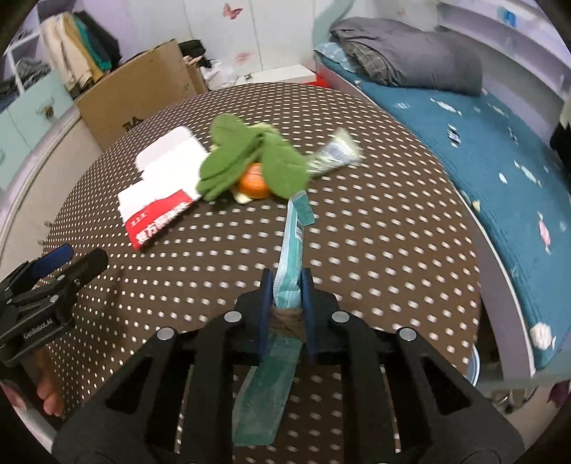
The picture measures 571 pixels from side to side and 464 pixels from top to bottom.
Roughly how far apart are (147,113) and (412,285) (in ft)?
3.144

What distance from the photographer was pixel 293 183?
0.513 ft

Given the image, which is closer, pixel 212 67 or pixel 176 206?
pixel 176 206

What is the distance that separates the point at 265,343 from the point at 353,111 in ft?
0.820

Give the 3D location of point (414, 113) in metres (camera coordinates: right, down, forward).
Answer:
(0.508, -0.427, 0.703)

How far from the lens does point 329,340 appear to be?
70 mm

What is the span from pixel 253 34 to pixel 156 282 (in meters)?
1.513

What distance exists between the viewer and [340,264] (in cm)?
13.3

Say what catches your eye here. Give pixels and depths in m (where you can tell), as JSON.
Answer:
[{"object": "crumpled silvery wrapper", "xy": [334, 154], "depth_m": 0.176}, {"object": "orange peel", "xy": [253, 184], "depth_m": 0.162}, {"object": "bed", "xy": [482, 150]}, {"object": "dotted tabletop", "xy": [393, 232], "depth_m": 0.140}, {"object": "teal wrapper", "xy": [293, 246], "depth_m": 0.127}]

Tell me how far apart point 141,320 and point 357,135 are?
9.92 inches

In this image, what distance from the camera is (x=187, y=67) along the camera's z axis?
0.851 metres

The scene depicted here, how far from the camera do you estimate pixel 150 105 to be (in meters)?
0.648

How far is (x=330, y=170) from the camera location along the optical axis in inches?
7.04

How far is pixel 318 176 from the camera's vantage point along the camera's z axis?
0.177 m

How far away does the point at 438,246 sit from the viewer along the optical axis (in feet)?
0.417

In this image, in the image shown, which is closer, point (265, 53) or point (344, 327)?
point (344, 327)

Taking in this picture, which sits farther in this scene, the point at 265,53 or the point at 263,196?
the point at 265,53

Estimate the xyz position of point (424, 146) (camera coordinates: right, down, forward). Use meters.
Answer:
(0.141, -0.075, 0.186)
